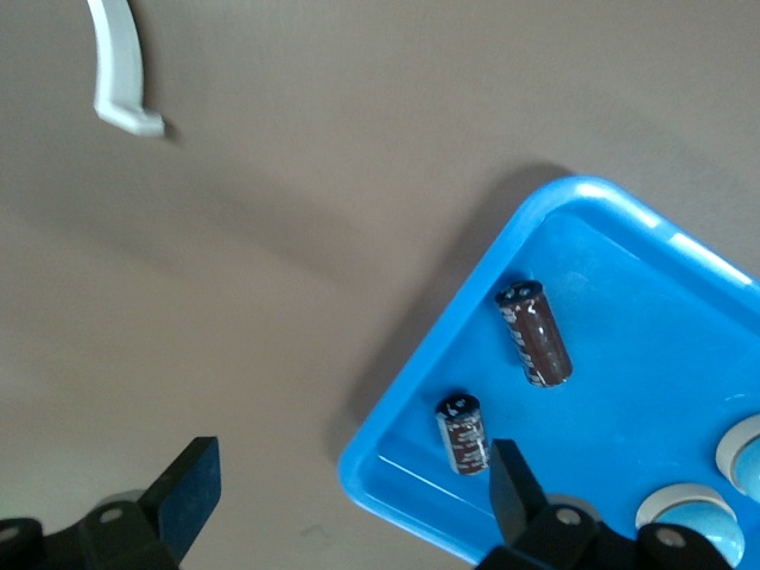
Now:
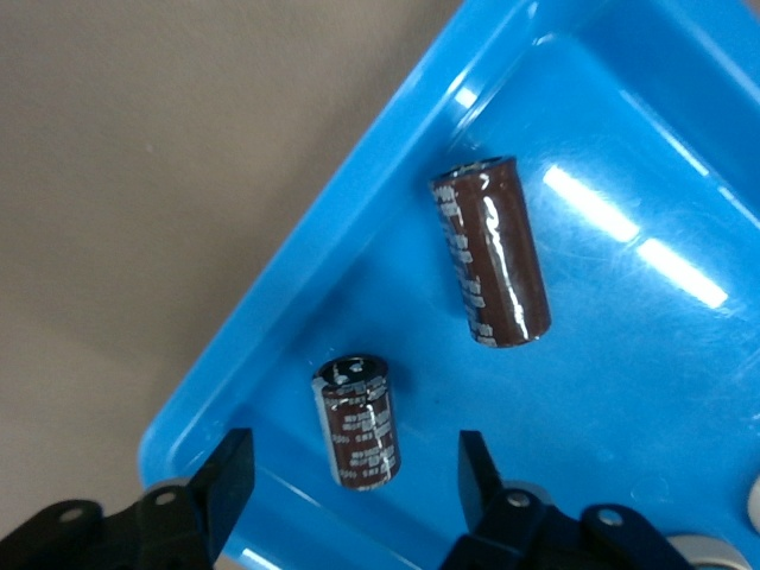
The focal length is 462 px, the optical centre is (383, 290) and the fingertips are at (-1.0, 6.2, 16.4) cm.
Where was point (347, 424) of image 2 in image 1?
[461, 438]
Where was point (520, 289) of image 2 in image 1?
[553, 355]
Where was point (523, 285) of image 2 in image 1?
[554, 353]
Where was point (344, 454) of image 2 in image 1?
[460, 455]
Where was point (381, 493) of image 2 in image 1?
[482, 476]
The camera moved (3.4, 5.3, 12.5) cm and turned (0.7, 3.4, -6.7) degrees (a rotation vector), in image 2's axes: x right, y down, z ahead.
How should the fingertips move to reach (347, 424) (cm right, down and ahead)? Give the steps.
In image 1: (461, 438)
Lens distortion: small
Corrected for the turn = (461, 438) rotated by (-0.7, -3.4, 6.7) degrees = (415, 450)
Parallax in x = 415 − 347 = 68 px
Pixels from centre = 415 − 383 = 32 px
Depth = (focal length × move right − pixels from centre × move ahead) ÷ parallax = (462 × 3.4 − 32 × 12.5) ÷ 68 = (1570.8 − 400) ÷ 68 = 1170.8 ÷ 68 = 17.2 cm
Right of the camera = (x − centre x) × depth ÷ focal length = (347 − 383) × 17.2 ÷ 462 = -1.3 cm
Down from the camera = (y − centre y) × depth ÷ focal length = (424 − 290) × 17.2 ÷ 462 = 5.0 cm
Offset = (right, down, depth) − fingertips = (-1.3, 5.0, 17.2) − (-1.0, 6.2, 16.4) = (-0.3, -1.2, 0.8) cm
Between the fingers? maybe
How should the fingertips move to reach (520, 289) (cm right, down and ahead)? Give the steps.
In image 1: (553, 355)
Lens distortion: small
Corrected for the turn = (553, 355) rotated by (-0.7, -3.4, 6.7) degrees = (514, 377)
Parallax in y = 377 − 289 = 88 px
Pixels from centre = 377 − 290 = 87 px
Depth = (focal length × move down − pixels from centre × move ahead) ÷ parallax = (462 × 5.3 − 87 × 12.5) ÷ 88 = (2448.6 − 1087.5) ÷ 88 = 1361.1 ÷ 88 = 15.5 cm
Right of the camera = (x − centre x) × depth ÷ focal length = (520 − 383) × 15.5 ÷ 462 = 4.6 cm
Down from the camera = (y − centre y) × depth ÷ focal length = (289 − 290) × 15.5 ÷ 462 = 0.0 cm
Offset = (right, down, depth) − fingertips = (4.6, 0.0, 15.5) − (-1.0, 6.2, 16.4) = (5.6, -6.2, -0.9) cm
Between the fingers? no
